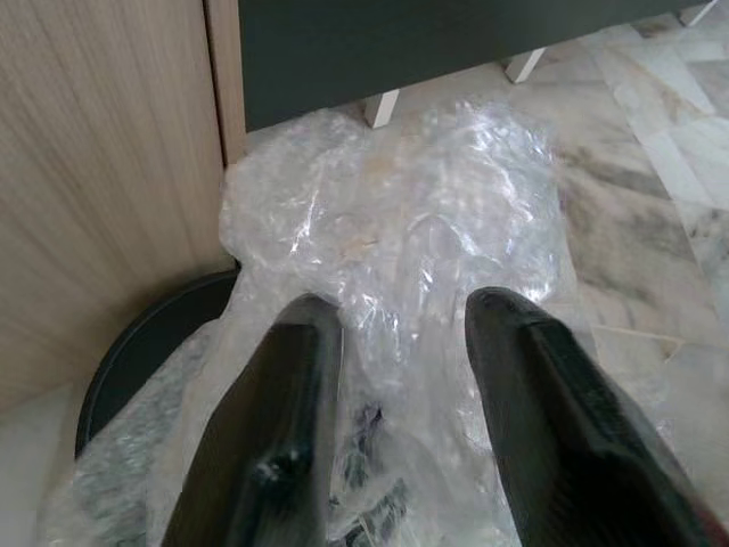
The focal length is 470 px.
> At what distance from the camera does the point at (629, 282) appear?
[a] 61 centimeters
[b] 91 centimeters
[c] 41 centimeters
b
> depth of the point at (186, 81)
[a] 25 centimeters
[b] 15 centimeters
a
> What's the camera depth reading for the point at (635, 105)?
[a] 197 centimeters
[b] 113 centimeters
b
